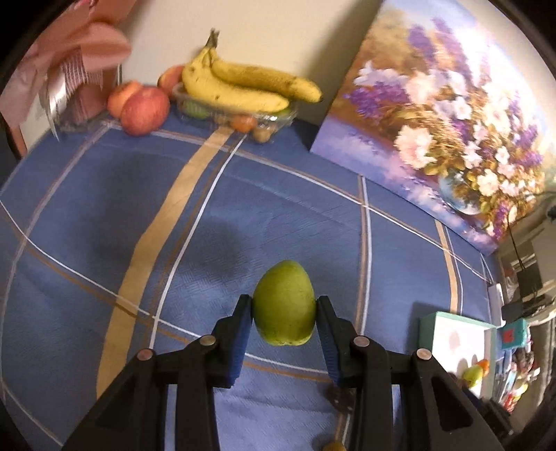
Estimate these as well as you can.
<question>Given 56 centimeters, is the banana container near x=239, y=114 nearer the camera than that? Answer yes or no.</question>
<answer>yes</answer>
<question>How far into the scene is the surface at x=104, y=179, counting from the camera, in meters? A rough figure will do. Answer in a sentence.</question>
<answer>From the lens, the surface at x=104, y=179 is about 0.19 meters away.</answer>
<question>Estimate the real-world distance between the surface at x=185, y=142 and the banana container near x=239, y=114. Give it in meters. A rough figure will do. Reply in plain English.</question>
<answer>Straight-line distance, the surface at x=185, y=142 to the banana container near x=239, y=114: 0.08 meters.</answer>
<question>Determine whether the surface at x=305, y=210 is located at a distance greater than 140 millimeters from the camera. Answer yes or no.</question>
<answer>yes</answer>
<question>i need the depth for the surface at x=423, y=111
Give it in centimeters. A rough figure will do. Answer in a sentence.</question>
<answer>From the lens, the surface at x=423, y=111 is about 22 centimeters away.</answer>
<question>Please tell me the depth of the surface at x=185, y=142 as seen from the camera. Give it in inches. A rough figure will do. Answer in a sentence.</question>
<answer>The distance from the camera to the surface at x=185, y=142 is 10 inches.</answer>
